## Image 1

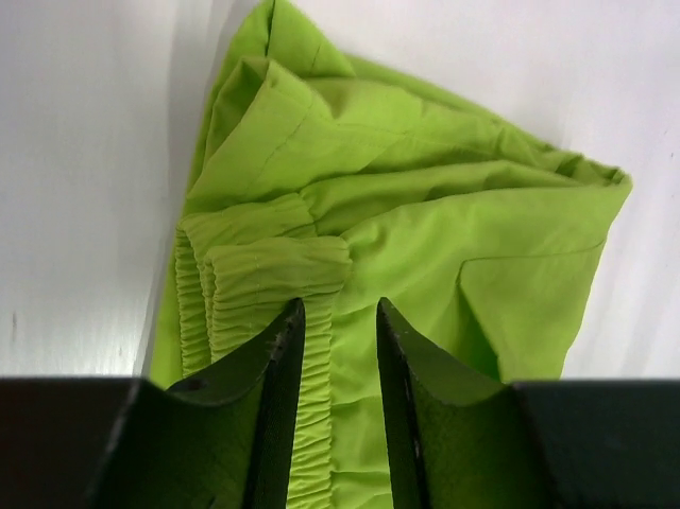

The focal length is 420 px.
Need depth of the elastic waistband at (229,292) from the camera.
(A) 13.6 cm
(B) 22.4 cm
A
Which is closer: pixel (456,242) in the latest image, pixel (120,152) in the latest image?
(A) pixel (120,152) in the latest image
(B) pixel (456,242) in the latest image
A
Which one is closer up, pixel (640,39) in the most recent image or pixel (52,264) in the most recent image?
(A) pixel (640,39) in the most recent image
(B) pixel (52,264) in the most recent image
B
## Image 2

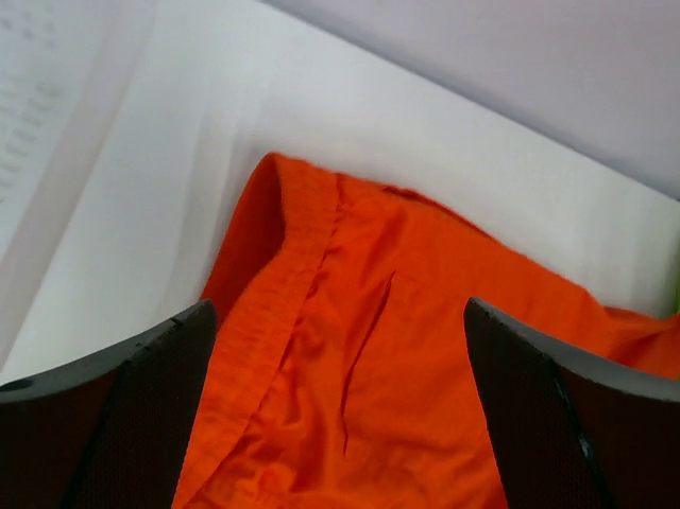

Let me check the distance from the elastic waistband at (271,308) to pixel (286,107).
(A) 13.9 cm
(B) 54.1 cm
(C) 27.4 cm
A
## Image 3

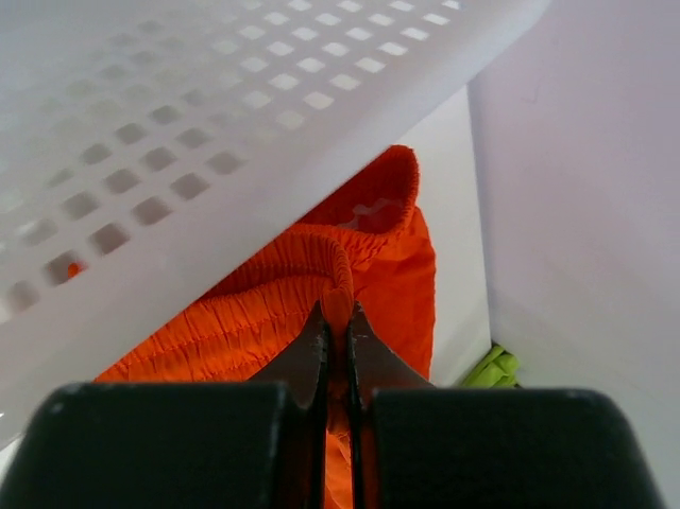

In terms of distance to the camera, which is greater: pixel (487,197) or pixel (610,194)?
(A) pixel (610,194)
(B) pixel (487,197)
B
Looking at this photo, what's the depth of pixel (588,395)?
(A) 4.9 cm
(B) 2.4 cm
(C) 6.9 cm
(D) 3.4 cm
D
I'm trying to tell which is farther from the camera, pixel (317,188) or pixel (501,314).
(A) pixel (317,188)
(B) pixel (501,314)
B
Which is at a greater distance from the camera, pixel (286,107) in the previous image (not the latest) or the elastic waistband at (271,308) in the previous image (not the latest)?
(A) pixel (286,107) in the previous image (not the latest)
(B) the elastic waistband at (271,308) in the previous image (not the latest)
A
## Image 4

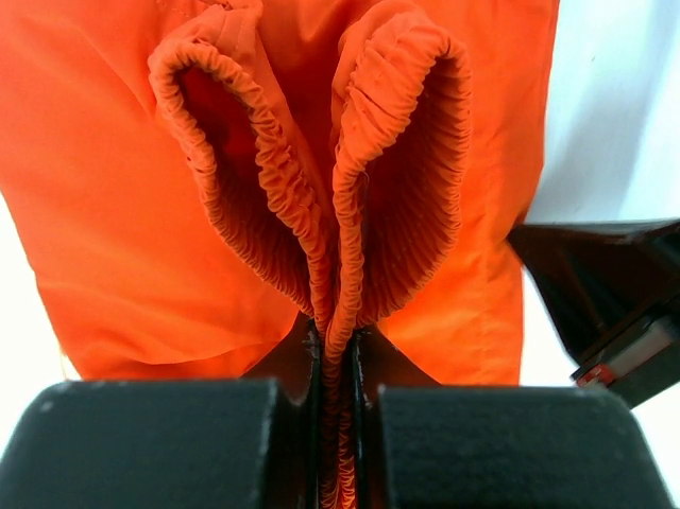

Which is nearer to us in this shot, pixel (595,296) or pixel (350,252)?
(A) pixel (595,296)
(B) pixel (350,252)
B
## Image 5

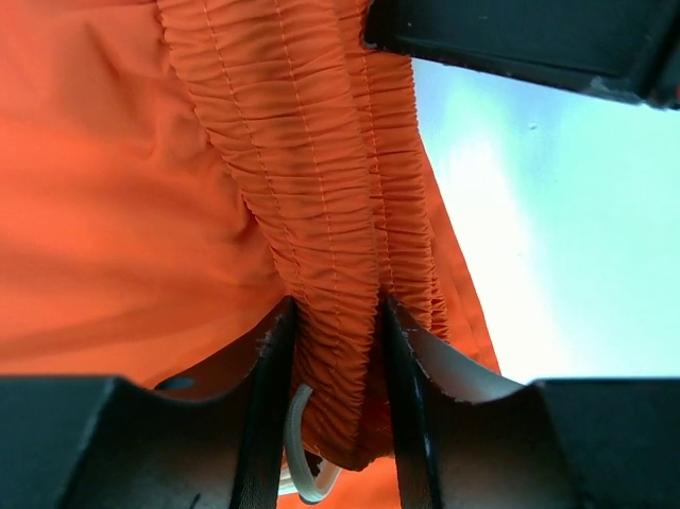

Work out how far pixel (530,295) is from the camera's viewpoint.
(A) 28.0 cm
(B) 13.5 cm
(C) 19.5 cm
C
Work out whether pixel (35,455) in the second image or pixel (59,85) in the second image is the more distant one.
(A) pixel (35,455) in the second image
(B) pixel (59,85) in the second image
B
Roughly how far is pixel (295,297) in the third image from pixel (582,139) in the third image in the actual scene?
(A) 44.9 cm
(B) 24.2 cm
B
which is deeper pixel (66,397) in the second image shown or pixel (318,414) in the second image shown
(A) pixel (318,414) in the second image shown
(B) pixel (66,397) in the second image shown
A
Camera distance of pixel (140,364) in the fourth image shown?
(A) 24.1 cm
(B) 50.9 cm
A
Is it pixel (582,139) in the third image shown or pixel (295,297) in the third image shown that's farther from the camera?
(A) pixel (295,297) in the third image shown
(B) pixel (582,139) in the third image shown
B
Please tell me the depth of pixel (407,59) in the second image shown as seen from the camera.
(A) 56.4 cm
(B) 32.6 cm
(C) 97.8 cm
B
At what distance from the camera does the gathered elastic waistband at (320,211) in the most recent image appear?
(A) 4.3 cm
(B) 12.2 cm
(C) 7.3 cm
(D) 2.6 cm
B
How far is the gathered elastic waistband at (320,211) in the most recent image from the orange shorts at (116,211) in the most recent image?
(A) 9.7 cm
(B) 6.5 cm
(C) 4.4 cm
B
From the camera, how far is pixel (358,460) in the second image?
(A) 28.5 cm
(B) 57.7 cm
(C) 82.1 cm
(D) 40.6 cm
A
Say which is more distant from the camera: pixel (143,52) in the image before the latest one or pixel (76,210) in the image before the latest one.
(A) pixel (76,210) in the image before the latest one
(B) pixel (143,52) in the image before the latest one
A
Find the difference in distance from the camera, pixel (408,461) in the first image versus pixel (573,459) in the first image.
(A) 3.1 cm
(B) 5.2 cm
B
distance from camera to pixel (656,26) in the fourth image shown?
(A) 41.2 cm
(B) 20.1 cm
B
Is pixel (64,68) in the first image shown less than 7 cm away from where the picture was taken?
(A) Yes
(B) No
B
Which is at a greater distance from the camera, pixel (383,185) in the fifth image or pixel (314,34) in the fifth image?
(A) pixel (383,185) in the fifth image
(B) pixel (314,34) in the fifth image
A
